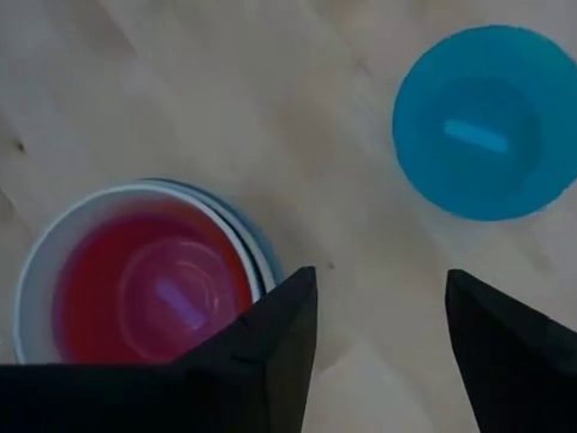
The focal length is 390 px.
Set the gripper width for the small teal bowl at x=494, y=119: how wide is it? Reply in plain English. Something like 12.9cm.
